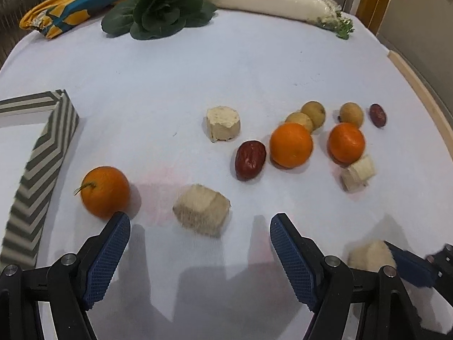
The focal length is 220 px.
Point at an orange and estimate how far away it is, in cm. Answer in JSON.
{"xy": [290, 140], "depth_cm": 13.6}
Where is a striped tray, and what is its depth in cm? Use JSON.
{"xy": [20, 245], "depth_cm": 9.6}
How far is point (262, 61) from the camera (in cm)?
23.2
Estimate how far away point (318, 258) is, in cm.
7.4
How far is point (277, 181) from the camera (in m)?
0.149
